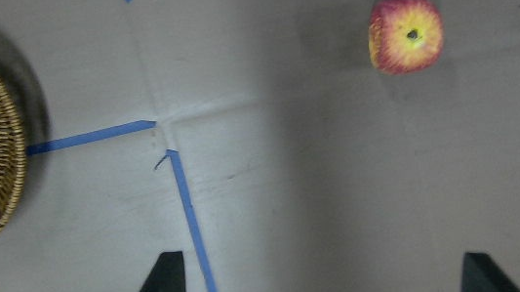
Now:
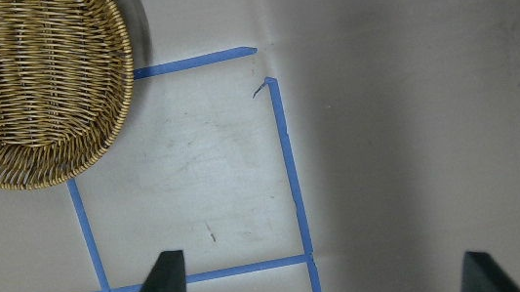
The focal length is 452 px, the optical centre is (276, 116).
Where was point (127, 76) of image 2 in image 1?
[18, 155]
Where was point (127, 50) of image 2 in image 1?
[16, 130]
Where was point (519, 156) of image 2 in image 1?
[420, 220]
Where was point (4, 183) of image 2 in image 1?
out of view
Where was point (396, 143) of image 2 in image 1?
[299, 210]
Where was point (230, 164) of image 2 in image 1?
[135, 235]
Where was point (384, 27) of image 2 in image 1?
[281, 100]
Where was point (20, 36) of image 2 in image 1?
out of view
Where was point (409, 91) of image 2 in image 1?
[308, 160]
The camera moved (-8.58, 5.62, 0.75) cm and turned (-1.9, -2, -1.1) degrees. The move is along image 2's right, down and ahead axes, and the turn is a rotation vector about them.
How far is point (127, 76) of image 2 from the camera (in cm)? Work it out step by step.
In image 1: (18, 155)
Lens distortion: small
Corrected for the turn = (18, 155) rotated by (1.9, 2, 1.1) degrees = (38, 135)
Shift in x = 38 - 127 = -89 px
Pixels from centre = 38 - 276 = -238 px
Depth = (focal length * move right - pixels from centre * move ahead) / shift = (452 * (-8.58) - (-238) * 0.75) / (-89) = (-3878.16 - (-178.5)) / (-89) = -3699.66 / (-89) = 41.6 cm
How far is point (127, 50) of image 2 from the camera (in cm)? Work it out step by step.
In image 1: (16, 130)
Lens distortion: small
Corrected for the turn = (16, 130) rotated by (1.9, 2, 1.1) degrees = (37, 110)
Shift in x = 37 - 127 = -90 px
Pixels from centre = 37 - 276 = -239 px
Depth = (focal length * move right - pixels from centre * move ahead) / shift = (452 * (-8.58) - (-239) * 0.75) / (-90) = (-3878.16 - (-179.25)) / (-90) = -3698.91 / (-90) = 41.1 cm
